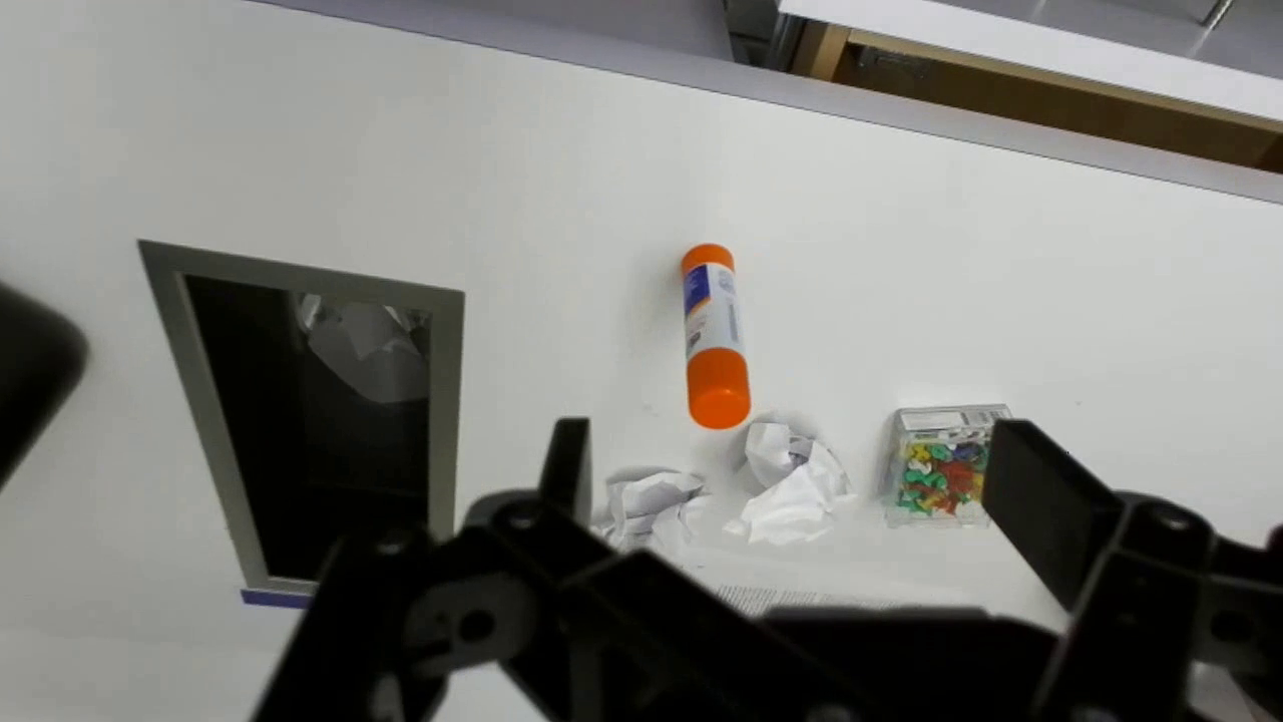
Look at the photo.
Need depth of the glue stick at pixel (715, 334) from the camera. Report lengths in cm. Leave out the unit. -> 32.6
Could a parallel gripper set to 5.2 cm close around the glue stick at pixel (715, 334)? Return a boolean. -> True
